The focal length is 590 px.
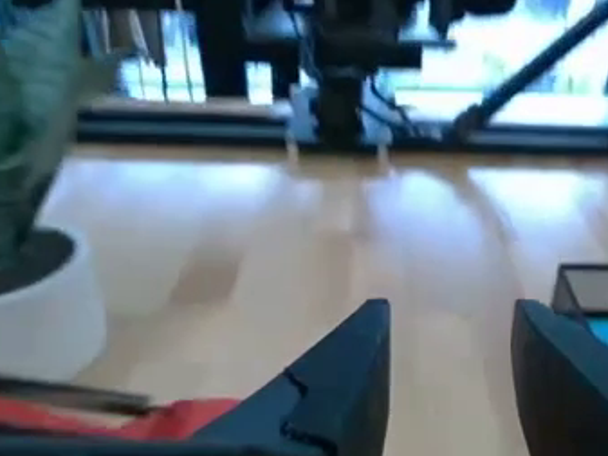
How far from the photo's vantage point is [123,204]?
0.62 metres

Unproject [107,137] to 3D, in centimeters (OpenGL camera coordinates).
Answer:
(-23.5, 11.0, -75.8)

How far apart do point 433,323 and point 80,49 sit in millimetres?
299

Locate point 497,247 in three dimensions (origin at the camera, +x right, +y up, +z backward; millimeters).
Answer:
(176, -18, -514)

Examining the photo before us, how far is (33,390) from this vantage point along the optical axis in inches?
9.18

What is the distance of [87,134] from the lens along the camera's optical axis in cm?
76.0

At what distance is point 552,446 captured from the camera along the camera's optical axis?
80 mm

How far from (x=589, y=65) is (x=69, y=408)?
0.68 metres

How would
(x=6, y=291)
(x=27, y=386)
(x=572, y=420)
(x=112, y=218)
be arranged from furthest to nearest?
(x=112, y=218) > (x=6, y=291) > (x=27, y=386) > (x=572, y=420)

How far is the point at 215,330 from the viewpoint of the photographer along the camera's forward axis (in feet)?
1.44

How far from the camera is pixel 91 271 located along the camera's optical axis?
413 mm

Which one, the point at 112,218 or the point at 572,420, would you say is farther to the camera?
the point at 112,218

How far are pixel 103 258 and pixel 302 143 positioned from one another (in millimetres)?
276

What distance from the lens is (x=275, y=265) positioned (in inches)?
19.93

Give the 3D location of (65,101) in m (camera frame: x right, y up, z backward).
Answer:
(-0.118, 0.064, -0.317)

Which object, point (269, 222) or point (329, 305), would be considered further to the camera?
point (269, 222)

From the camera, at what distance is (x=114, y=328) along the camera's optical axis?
44.8 centimetres

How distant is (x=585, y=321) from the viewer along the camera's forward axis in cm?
37.6

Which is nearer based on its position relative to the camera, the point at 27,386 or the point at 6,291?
the point at 27,386

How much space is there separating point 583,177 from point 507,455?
1.371 feet

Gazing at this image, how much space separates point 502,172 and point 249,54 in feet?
1.78

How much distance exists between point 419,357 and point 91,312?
0.727 ft

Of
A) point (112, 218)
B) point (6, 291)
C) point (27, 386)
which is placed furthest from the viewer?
point (112, 218)
